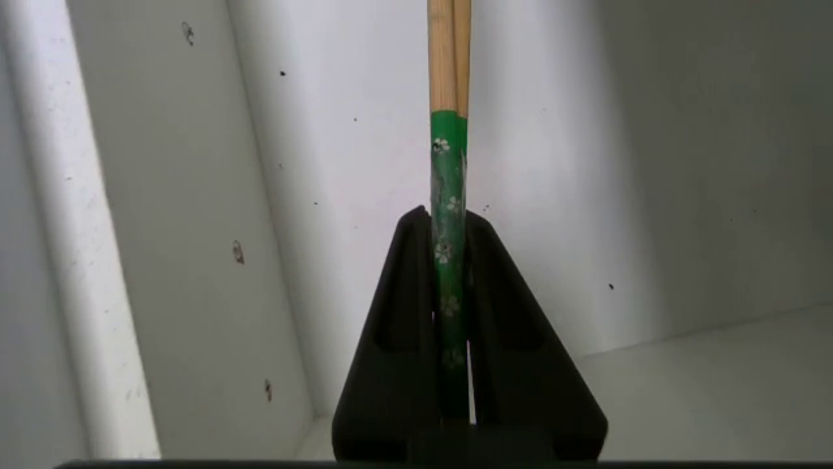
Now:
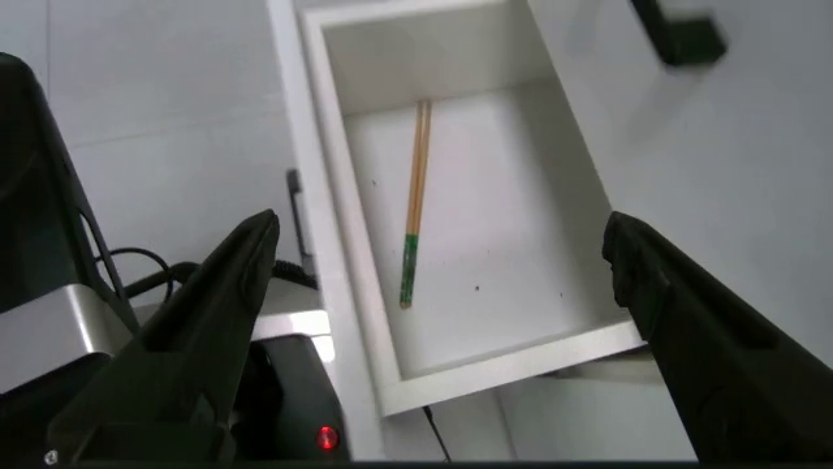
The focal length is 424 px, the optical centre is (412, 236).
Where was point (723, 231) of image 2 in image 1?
out of view
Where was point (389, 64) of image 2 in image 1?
out of view
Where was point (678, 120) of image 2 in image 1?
out of view
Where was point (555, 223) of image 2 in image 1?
[613, 155]
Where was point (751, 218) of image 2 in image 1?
out of view
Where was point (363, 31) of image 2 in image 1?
out of view
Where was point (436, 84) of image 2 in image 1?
out of view
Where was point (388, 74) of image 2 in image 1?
out of view
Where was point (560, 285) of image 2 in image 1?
[610, 273]
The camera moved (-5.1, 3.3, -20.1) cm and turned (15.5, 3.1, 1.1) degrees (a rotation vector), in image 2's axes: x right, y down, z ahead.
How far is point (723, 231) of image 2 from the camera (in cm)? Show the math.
In image 1: out of view, so can't triangulate
Depth: about 19.1 cm
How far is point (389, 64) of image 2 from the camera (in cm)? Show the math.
In image 1: out of view, so can't triangulate
Depth: about 41.4 cm
